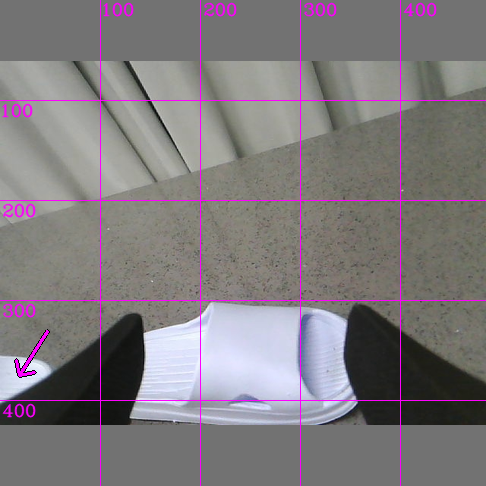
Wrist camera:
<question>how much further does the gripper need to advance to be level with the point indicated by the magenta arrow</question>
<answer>I'd say 24.4 centimeters.</answer>
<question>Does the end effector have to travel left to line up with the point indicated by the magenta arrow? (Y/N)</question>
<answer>Y</answer>
